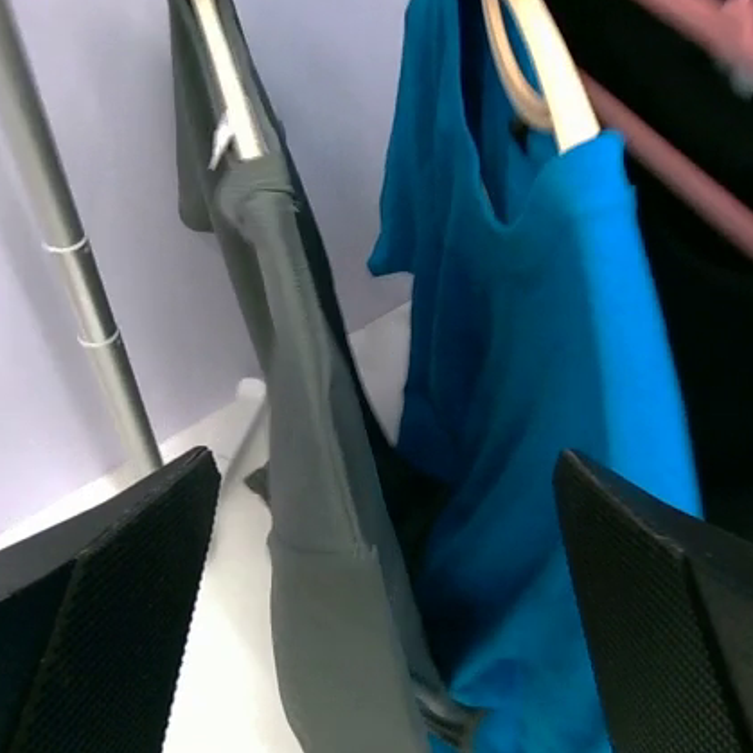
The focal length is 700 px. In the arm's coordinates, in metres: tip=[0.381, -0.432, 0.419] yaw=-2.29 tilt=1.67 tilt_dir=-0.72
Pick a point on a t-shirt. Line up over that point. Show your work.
T-shirt: at (306, 482)
Where the gripper would land: (397, 699)
Offset right in the image ≈ -0.024 m
Offset up in the image ≈ 0.027 m
Image right, in the arm's axes = (cos(yaw), sin(yaw)) = (cos(-2.29), sin(-2.29)) = (-0.659, -0.752)
Image up, in the arm's axes = (-sin(yaw), cos(yaw)) = (0.752, -0.659)
Move = offset right * image right + offset up * image up = -0.024 * (-0.659, -0.752) + 0.027 * (0.752, -0.659) = (0.036, 0.000) m
Target = tip + move = (0.381, -0.432) + (0.036, 0.000) = (0.417, -0.432) m
Length of the move = sqrt(0.036^2 + 0.000^2) = 0.036 m
Lined up already (within 0.02 m)? 0.036 >= 0.02, so no
